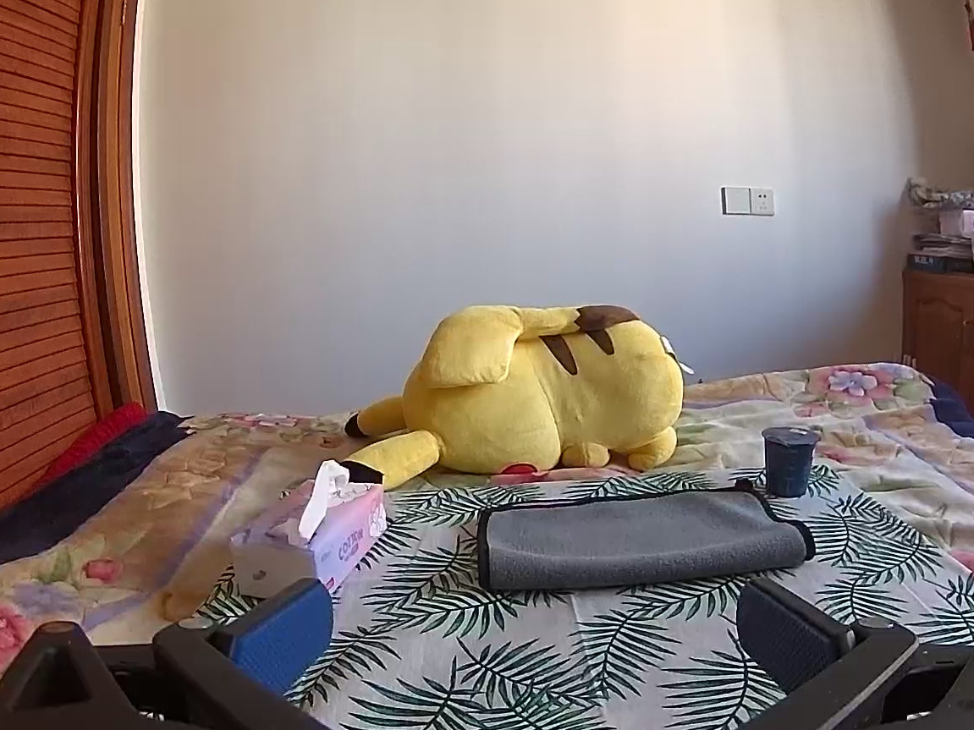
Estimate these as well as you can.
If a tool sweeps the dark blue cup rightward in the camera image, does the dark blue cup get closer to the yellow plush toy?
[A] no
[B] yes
A
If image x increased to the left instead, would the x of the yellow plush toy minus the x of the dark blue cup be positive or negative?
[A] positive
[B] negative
A
